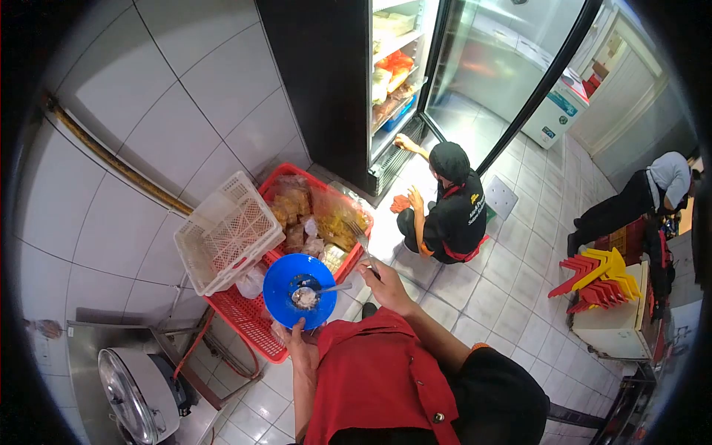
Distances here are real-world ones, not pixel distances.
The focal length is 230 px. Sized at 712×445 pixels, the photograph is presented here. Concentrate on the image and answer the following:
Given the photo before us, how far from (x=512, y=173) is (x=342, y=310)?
1.817 m

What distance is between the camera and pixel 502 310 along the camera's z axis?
1.365m

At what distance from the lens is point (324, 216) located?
1167 mm

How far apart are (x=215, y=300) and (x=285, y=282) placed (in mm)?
998

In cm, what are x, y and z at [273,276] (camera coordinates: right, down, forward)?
(-19.0, 9.8, 46.3)

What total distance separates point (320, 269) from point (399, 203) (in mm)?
1175

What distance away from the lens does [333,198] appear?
3.565ft

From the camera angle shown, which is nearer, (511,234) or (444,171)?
(444,171)

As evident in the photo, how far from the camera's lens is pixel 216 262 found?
3.136 ft

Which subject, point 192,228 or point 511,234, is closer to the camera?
point 192,228

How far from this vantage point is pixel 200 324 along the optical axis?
1.278 metres

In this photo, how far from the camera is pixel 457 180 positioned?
933mm

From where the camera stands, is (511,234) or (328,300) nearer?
(328,300)

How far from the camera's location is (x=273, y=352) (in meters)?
0.953

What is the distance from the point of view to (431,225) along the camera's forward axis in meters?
1.072

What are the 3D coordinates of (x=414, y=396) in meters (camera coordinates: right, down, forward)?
(0.066, 0.205, 0.224)

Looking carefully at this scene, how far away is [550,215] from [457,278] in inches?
46.97

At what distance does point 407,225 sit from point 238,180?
2.951 ft

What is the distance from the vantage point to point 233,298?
3.875 ft

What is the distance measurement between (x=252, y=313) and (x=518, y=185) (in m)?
2.291

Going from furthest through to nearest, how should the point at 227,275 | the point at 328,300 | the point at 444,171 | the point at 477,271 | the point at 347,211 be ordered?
the point at 477,271, the point at 347,211, the point at 444,171, the point at 227,275, the point at 328,300

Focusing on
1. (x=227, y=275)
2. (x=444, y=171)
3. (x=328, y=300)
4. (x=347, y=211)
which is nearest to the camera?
(x=328, y=300)

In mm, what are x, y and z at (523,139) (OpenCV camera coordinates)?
(1736, -985, 1840)
